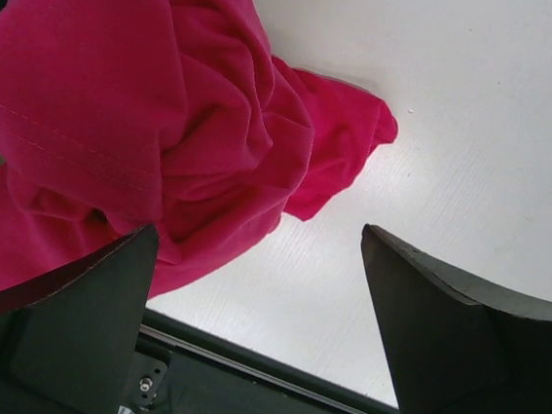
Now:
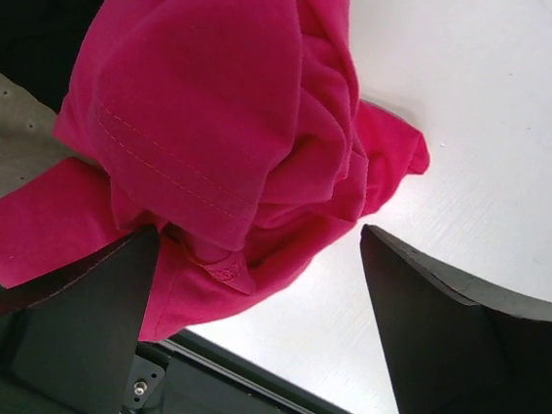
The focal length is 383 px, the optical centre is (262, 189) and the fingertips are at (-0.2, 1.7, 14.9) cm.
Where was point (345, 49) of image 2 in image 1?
[238, 16]
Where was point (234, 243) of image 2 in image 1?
[142, 213]
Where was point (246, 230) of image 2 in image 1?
[158, 200]
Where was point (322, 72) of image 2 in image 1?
[216, 41]
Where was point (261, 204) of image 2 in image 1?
[172, 176]
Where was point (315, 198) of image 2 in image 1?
[233, 166]
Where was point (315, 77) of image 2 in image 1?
[209, 46]
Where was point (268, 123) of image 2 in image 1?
[151, 93]
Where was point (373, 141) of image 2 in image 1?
[335, 115]
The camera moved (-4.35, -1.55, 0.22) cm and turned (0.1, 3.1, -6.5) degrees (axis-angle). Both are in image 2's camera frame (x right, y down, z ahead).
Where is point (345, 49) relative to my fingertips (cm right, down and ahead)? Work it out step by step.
Match in image 1: (238, 16)
Lens distortion: small
With the camera's turn undone = (238, 16) rotated by (-0.1, -3.1, 6.5) degrees = (237, 13)
Parallax in x = 237 - 345 = -108 px
Pixels from centre = 237 - 262 = -25 px
Depth = (focal length · move right - pixels from centre · move ahead) / parallax = (383 · (-4.35) - (-25) · 0.22) / (-108) = (-1666.05 - (-5.5)) / (-108) = -1660.55 / (-108) = 15.4 cm
Right of the camera = (x - centre x) · depth / focal length = (345 - 262) · 15.4 / 383 = 3.3 cm
Down from the camera = (y - centre y) · depth / focal length = (49 - 189) · 15.4 / 383 = -5.6 cm
Offset = (right, down, depth) - fingertips = (3.3, -5.6, 15.4) - (-0.2, 1.7, 14.9) = (3.5, -7.3, 0.5) cm
Is that point where the fingertips would close? no
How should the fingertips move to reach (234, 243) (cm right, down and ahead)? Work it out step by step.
Match in image 1: (142, 213)
Lens distortion: small
With the camera's turn undone = (142, 213) rotated by (-0.1, -3.1, 6.5) degrees = (117, 199)
Parallax in x = 117 - 234 = -117 px
Pixels from centre = 117 - 262 = -145 px
Depth = (focal length · move right - pixels from centre · move ahead) / parallax = (383 · (-4.35) - (-145) · 0.22) / (-117) = (-1666.05 - (-31.9)) / (-117) = -1634.15 / (-117) = 14.0 cm
Right of the camera = (x - centre x) · depth / focal length = (234 - 262) · 14.0 / 383 = -1.0 cm
Down from the camera = (y - centre y) · depth / focal length = (243 - 189) · 14.0 / 383 = 2.0 cm
Offset = (right, down, depth) - fingertips = (-1.0, 2.0, 14.0) - (-0.2, 1.7, 14.9) = (-0.8, 0.3, -0.9) cm
Is that point where the fingertips would close? yes
